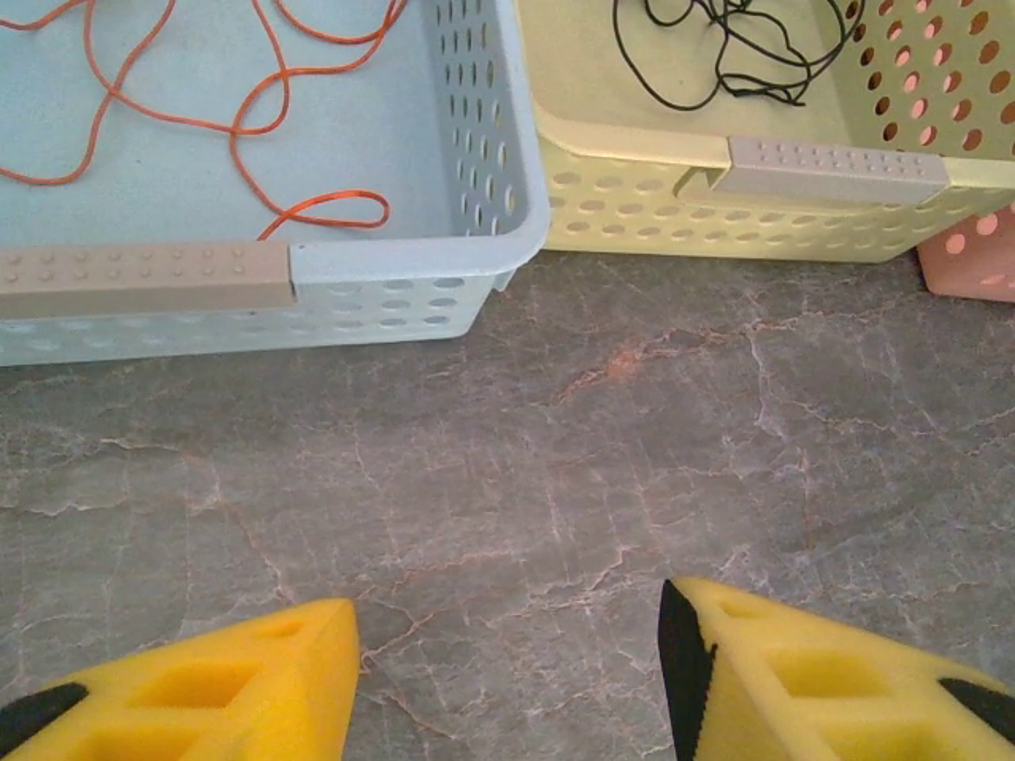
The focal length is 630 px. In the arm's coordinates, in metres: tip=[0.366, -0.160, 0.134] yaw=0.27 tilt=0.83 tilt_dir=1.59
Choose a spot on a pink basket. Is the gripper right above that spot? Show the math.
Pink basket: at (968, 262)
Spot straight below the gripper: (416, 610)
Gap right in the image ≈ 0.232 m
Gap up in the image ≈ 0.141 m
Image right, in the arm's axes = (cos(yaw), sin(yaw)) = (cos(0.27), sin(0.27)) = (0.964, 0.267)
Image up, in the arm's axes = (-sin(yaw), cos(yaw)) = (-0.267, 0.964)
Move = gap right · image right + gap up · image up = 0.232 · (0.964, 0.267) + 0.141 · (-0.267, 0.964) = (0.186, 0.198) m
Target = tip + move = (0.366, -0.160) + (0.186, 0.198) = (0.552, 0.038) m
Distance to move = √(0.186² + 0.198²) = 0.272 m
Lined up (within 0.02 m)? 0.272 ≥ 0.02, so no
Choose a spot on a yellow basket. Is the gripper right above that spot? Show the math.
Yellow basket: at (882, 167)
Spot straight below the gripper: (416, 610)
Gap right in the image ≈ 0.131 m
Gap up in the image ≈ 0.130 m
Image right, in the arm's axes = (cos(yaw), sin(yaw)) = (cos(0.27), sin(0.27)) = (0.964, 0.267)
Image up, in the arm's axes = (-sin(yaw), cos(yaw)) = (-0.267, 0.964)
Move = gap right · image right + gap up · image up = 0.131 · (0.964, 0.267) + 0.130 · (-0.267, 0.964) = (0.092, 0.160) m
Target = tip + move = (0.366, -0.160) + (0.092, 0.160) = (0.458, 0.000) m
Distance to move = √(0.092² + 0.160²) = 0.185 m
Lined up (within 0.02 m)? 0.185 ≥ 0.02, so no
